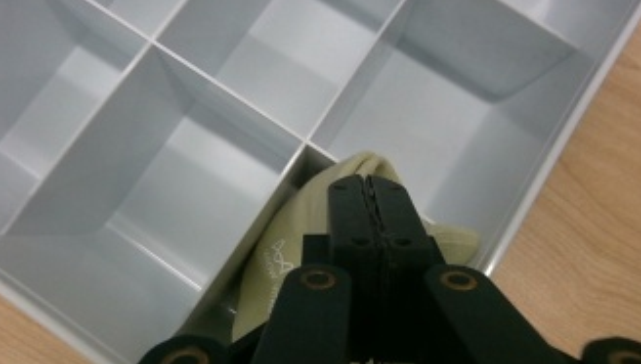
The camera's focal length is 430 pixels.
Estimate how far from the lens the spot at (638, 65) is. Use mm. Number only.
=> 199
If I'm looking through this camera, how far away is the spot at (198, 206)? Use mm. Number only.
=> 185
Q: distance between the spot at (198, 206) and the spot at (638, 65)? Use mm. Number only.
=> 216
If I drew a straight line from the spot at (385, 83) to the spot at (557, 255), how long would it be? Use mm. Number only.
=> 108
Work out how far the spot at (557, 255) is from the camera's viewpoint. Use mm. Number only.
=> 184
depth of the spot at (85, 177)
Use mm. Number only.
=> 148
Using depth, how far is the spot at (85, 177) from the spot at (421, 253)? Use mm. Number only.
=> 123
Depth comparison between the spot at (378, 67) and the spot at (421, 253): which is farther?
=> spot at (378, 67)
